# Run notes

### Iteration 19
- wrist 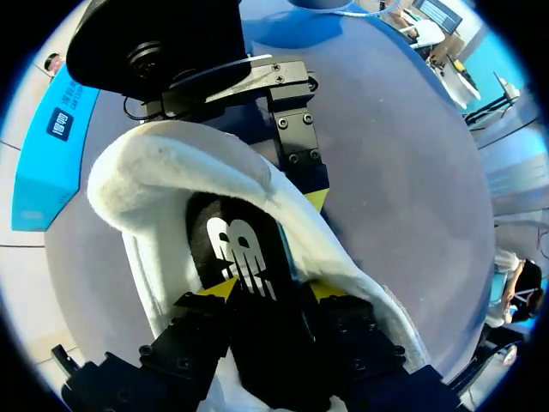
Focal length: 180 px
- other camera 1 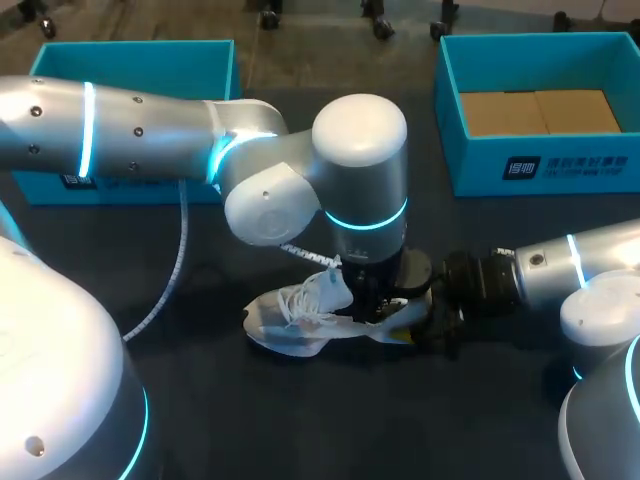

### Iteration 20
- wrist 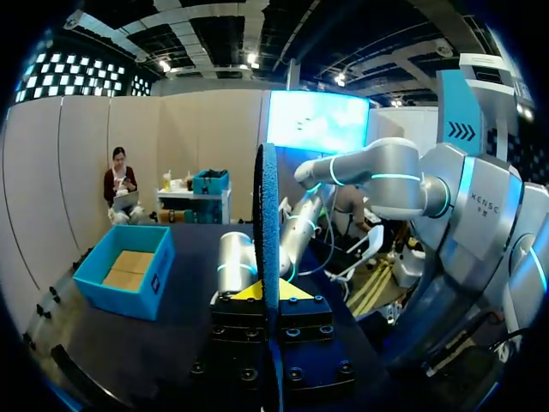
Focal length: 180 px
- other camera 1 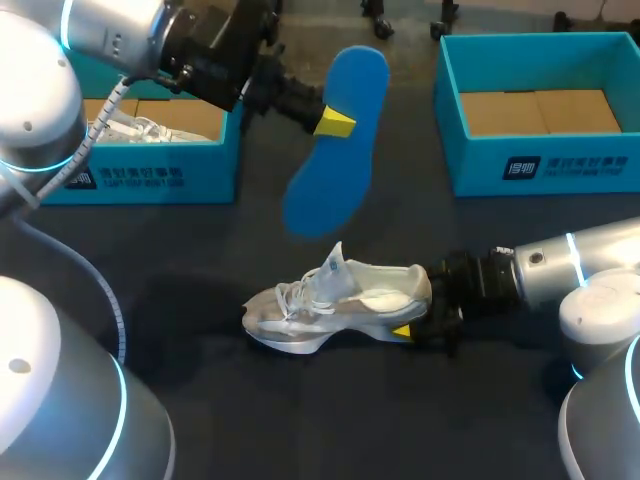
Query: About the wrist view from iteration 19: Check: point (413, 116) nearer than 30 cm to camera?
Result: Yes.
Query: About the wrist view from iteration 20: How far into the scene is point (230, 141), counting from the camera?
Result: 213.0 cm.
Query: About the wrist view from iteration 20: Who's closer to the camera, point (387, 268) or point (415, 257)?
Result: Point (415, 257).
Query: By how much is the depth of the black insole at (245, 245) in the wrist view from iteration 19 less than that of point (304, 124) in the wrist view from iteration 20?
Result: 158.0 cm.
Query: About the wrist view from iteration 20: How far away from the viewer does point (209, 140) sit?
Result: 210.8 cm.
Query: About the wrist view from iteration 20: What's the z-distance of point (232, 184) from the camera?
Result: 233.6 cm.
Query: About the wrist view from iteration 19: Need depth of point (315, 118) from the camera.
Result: 14.9 cm.
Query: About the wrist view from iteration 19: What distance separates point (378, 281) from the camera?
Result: 13.4 cm.
